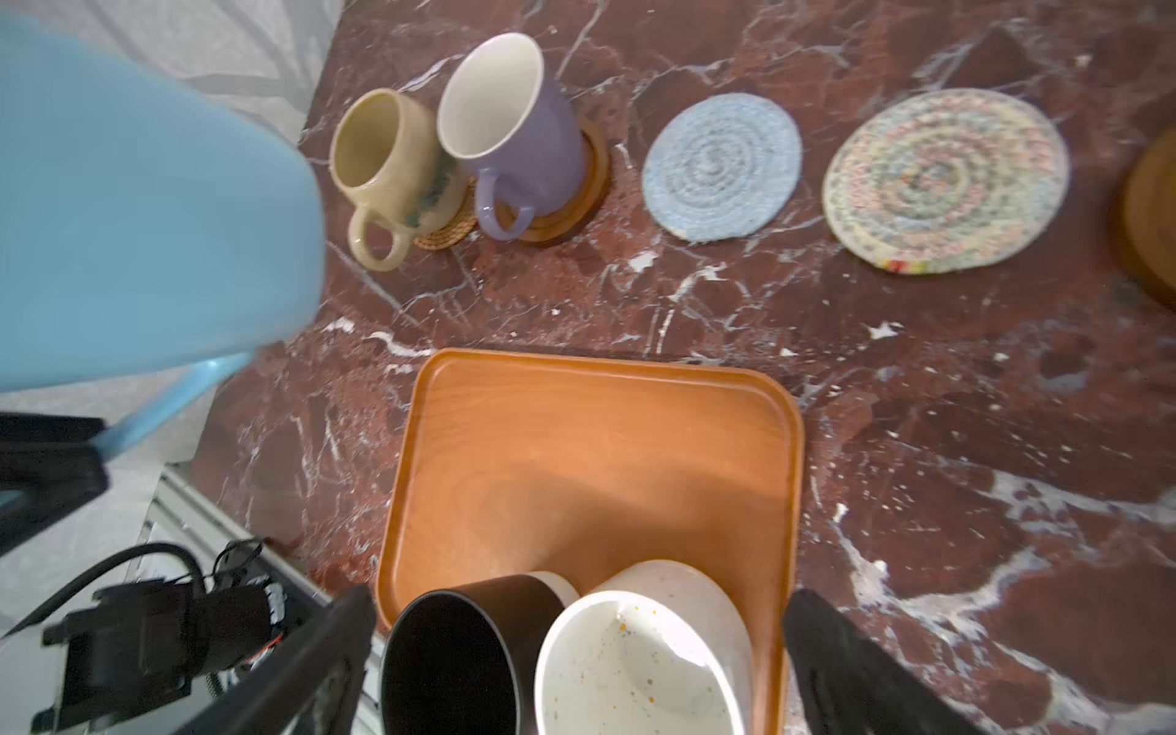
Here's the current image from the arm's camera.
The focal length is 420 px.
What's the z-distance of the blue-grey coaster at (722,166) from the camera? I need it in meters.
0.293
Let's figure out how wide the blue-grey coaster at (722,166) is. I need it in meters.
0.109
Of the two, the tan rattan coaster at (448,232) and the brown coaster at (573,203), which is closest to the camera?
brown coaster
